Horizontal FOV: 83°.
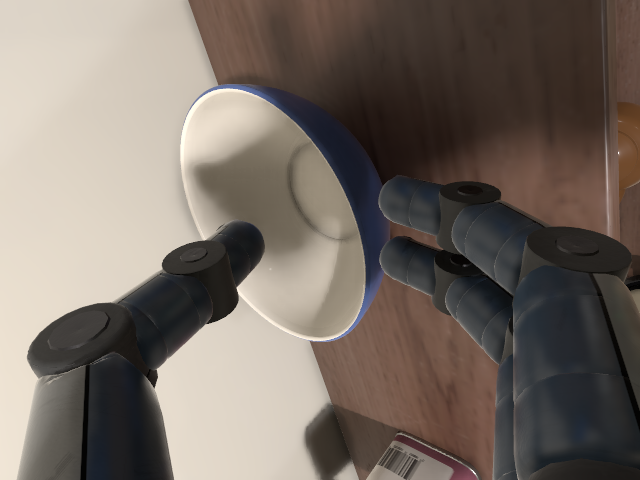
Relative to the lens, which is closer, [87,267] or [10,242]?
[10,242]

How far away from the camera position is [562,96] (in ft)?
0.462

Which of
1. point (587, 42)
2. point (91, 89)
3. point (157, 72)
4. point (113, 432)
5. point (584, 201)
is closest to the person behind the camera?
point (113, 432)

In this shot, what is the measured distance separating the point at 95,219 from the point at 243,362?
0.162 m

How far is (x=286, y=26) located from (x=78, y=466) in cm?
22.7

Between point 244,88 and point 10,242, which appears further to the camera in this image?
point 10,242

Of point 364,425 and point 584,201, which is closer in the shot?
point 584,201

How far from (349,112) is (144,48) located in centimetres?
15.2

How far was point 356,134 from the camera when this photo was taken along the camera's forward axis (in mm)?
214

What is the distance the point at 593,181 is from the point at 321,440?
0.349 meters

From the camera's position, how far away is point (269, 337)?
32.9cm

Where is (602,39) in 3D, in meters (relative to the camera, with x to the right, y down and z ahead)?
(0.099, -0.070, 0.127)

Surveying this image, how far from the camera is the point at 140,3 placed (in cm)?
24.4

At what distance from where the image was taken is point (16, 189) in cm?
20.3

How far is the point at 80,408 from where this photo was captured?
6.1 cm

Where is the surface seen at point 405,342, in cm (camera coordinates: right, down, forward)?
(6.2, 7.5, 26.4)

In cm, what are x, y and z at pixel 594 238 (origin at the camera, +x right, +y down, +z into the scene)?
(5.6, 0.0, 7.4)

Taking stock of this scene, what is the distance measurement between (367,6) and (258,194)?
0.448ft

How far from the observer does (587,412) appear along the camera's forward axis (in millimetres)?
42

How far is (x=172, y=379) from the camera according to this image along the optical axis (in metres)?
0.268

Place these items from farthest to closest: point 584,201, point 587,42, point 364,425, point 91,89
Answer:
1. point 364,425
2. point 91,89
3. point 584,201
4. point 587,42

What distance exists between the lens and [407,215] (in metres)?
0.111

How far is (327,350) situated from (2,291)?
244 mm
